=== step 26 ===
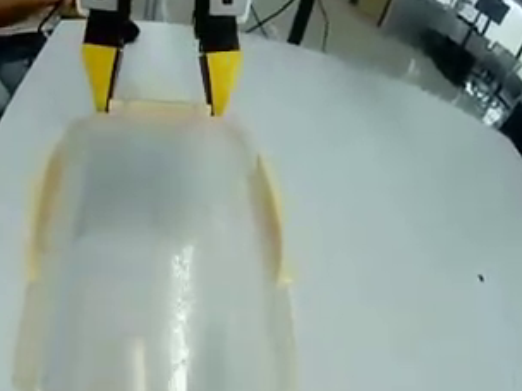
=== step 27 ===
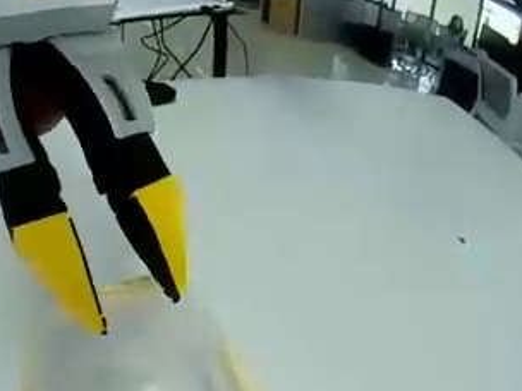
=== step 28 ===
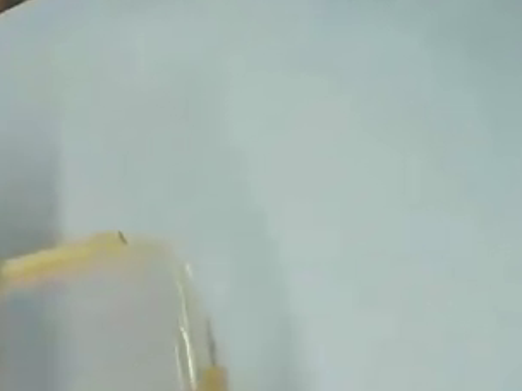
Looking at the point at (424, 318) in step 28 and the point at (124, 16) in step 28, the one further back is the point at (124, 16) in step 28.
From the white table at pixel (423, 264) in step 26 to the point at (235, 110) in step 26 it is 0.29 m.
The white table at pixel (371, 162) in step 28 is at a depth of 0.26 m.
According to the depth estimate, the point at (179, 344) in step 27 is 0.24 m from the camera.
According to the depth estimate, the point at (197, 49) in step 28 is 0.32 m from the camera.
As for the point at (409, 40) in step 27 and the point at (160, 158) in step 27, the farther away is the point at (409, 40) in step 27.
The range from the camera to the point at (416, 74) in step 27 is 4.57 m.
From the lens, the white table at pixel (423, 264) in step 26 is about 0.38 m away.
